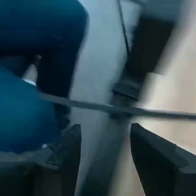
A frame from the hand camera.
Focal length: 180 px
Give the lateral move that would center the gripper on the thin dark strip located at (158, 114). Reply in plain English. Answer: 0.04 m to the right, roughly.
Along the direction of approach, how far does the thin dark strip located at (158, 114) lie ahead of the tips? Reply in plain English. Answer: 0.01 m forward.
